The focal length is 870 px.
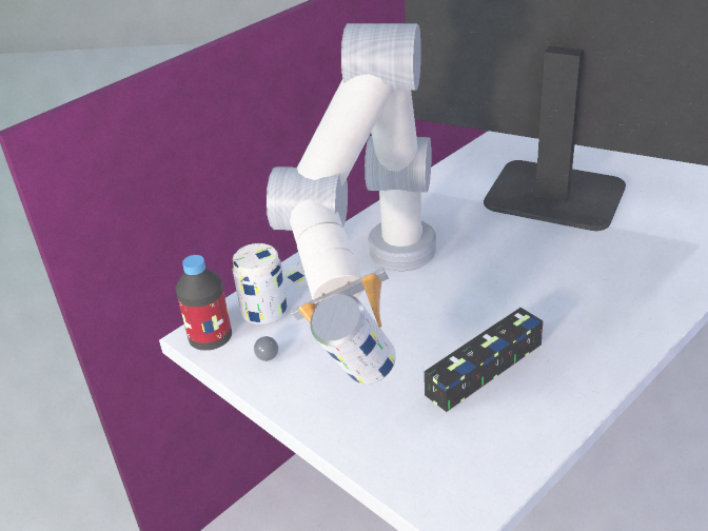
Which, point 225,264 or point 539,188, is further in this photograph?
point 225,264

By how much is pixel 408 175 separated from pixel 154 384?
2.586 feet

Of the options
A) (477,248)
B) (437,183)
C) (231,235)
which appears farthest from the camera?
(231,235)

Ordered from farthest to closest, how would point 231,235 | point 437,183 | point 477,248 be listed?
point 231,235 > point 437,183 > point 477,248

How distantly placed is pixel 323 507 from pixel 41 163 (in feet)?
3.700

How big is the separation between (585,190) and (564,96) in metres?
0.209

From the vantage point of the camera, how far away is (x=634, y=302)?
1.291 metres

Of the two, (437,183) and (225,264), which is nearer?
(437,183)

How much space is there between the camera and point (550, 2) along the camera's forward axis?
133.1 centimetres

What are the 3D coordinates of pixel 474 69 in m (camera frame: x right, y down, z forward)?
(0.203, -0.330, 1.454)

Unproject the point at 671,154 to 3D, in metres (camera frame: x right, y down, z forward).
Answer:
(0.510, -0.178, 1.388)

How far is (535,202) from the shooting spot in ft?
4.930

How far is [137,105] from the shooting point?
1.487 m

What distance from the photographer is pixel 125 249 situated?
1589mm

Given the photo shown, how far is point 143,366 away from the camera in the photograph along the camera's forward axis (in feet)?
5.700

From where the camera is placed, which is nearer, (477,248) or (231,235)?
(477,248)

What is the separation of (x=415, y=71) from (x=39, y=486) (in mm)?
1650

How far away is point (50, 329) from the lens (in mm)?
2730

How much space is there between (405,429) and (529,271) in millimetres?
381

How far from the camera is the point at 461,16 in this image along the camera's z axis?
1409 millimetres

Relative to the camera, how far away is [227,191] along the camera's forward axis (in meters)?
1.717

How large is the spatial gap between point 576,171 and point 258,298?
2.171 ft

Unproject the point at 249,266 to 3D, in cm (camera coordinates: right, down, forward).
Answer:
(-15.2, 0.1, 125.2)
